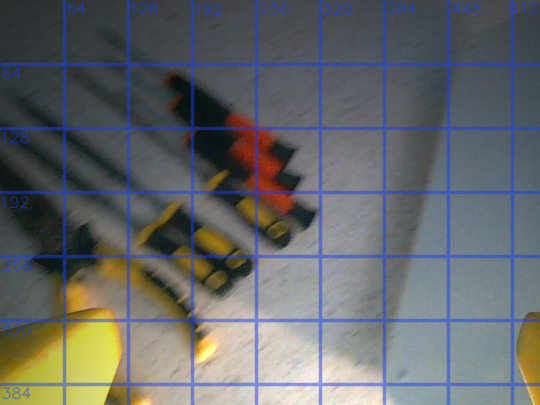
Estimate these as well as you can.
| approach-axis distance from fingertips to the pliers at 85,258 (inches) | 3.9 |
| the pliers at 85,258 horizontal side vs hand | left |
